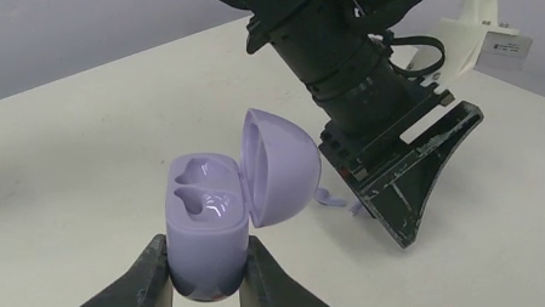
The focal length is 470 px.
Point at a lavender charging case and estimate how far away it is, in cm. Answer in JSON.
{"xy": [213, 195], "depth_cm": 11.5}
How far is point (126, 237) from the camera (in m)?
0.446
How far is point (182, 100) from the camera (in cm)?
63.2
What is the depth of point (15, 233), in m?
0.466
